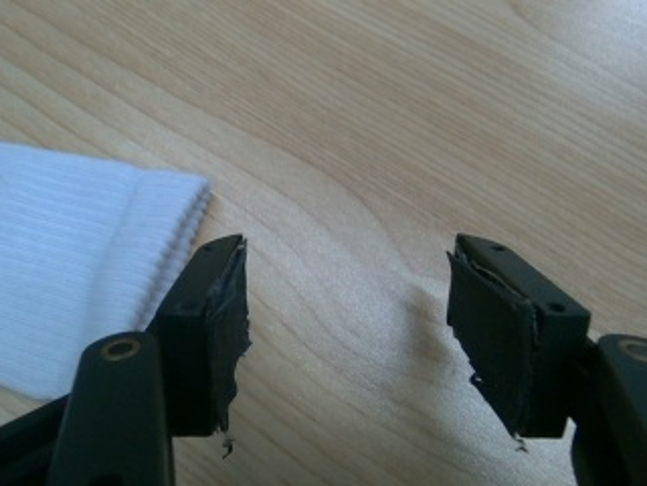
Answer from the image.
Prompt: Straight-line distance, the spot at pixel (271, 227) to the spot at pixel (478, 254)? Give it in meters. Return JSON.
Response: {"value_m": 0.066}

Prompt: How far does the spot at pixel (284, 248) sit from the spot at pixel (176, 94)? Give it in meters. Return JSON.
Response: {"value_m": 0.069}

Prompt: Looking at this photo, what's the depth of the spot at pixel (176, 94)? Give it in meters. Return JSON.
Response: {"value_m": 0.152}

